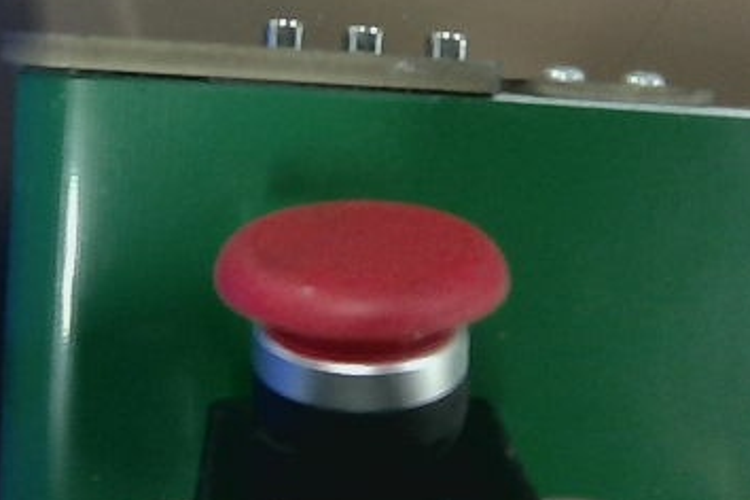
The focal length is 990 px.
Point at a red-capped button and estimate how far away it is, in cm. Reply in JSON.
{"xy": [348, 278], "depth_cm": 13.3}
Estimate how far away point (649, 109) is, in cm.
17.6
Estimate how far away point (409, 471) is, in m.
0.131
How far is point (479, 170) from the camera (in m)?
0.173
